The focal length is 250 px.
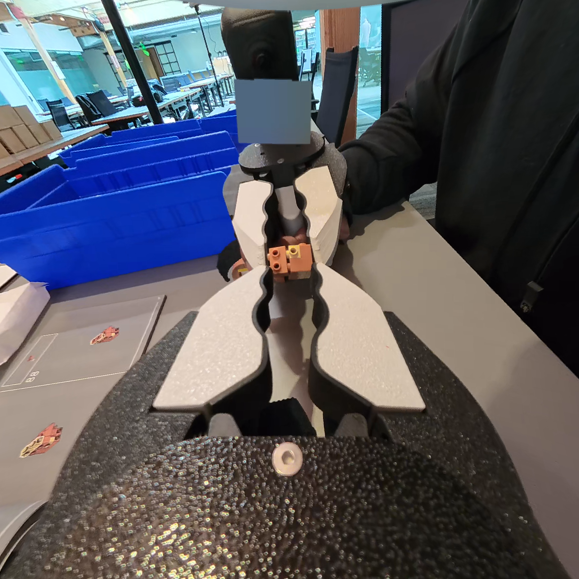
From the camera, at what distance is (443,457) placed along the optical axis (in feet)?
0.173

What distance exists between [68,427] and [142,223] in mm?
198

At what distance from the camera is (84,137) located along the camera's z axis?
7.396ft

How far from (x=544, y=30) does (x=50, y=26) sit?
827.0 cm

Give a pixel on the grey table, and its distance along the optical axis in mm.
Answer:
(413, 297), 232 mm

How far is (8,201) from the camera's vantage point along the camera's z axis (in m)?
0.309

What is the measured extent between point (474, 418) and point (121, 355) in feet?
0.853

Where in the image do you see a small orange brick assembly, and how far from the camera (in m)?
[290,261], 0.143 m

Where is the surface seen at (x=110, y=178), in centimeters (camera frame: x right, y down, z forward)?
(-29.8, -18.5, 42.1)

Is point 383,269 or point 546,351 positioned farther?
point 383,269

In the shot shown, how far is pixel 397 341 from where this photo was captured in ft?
0.264

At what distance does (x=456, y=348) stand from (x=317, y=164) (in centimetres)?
17.6

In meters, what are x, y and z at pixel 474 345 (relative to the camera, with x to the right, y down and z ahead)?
(0.142, 0.042, 0.190)

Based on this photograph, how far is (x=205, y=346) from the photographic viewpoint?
0.079 m

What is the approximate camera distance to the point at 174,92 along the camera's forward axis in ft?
14.856

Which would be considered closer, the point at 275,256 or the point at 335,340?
the point at 335,340

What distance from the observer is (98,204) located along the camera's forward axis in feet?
0.836

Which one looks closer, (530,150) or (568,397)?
(568,397)

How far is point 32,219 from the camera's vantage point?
0.255 m
